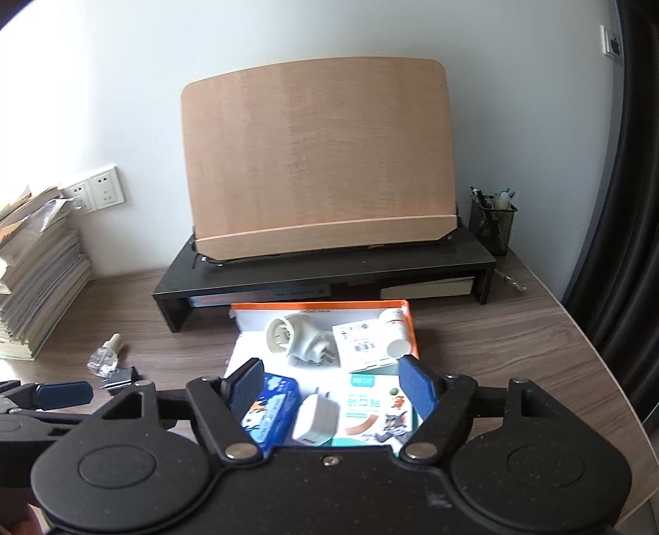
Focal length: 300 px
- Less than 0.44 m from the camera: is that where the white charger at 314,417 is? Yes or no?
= yes
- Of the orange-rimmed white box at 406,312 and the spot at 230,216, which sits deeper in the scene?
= spot at 230,216
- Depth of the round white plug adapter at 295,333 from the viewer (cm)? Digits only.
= 34.0
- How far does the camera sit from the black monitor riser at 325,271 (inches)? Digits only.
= 15.7
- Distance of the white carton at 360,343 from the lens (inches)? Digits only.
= 13.8
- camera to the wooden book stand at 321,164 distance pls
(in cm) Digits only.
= 39.6
